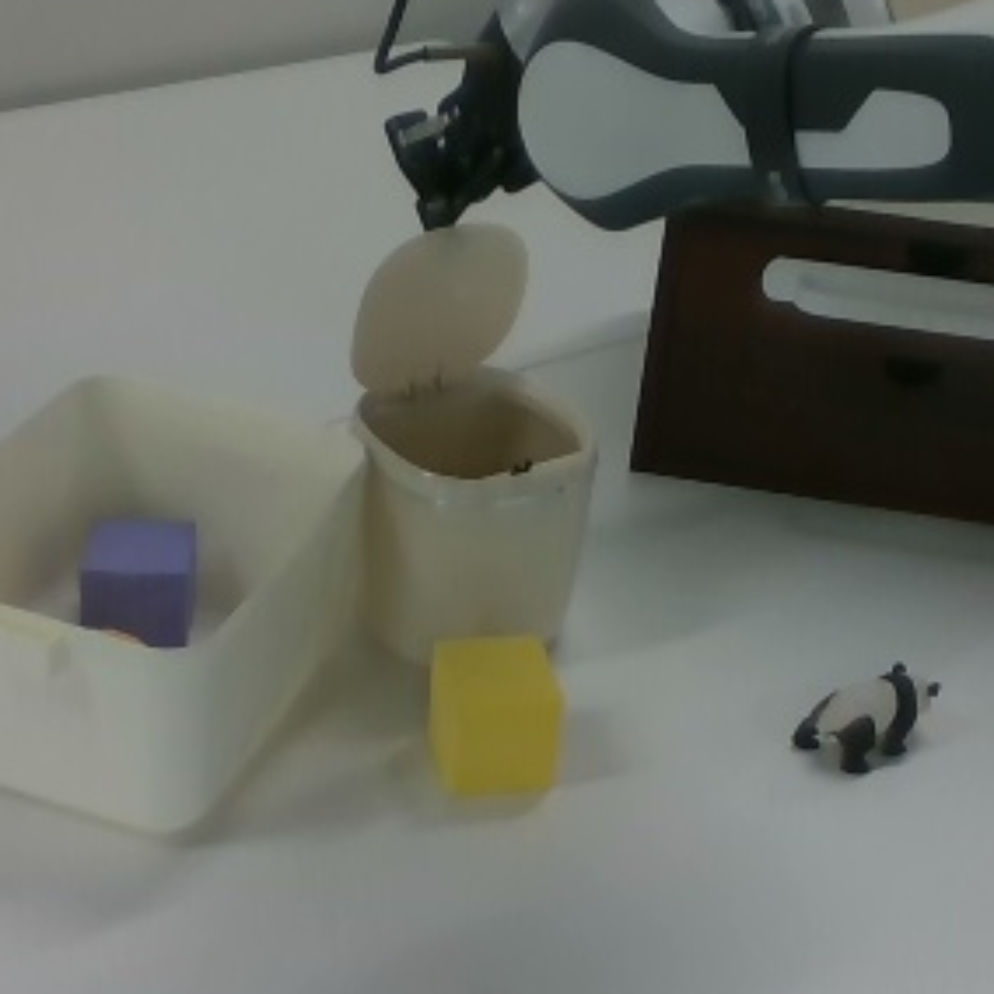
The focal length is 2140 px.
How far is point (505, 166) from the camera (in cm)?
113.5
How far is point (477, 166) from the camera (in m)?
1.119
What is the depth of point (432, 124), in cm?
109.3
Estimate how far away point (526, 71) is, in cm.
88.8
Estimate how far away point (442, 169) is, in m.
1.145
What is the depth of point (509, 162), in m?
1.132
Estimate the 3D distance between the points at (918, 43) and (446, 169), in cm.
42.0
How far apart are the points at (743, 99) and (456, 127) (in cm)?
29.4
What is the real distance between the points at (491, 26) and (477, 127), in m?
0.057
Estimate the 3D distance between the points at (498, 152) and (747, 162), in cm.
29.7
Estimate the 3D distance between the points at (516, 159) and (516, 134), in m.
0.058
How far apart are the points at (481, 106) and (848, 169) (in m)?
0.313
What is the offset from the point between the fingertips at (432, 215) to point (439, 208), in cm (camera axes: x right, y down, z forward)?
0.4, 0.0, -2.1
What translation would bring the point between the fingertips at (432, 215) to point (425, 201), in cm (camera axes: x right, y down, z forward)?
-0.3, -0.4, -2.2
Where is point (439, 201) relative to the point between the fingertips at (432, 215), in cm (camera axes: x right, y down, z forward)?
0.5, -0.3, -3.0
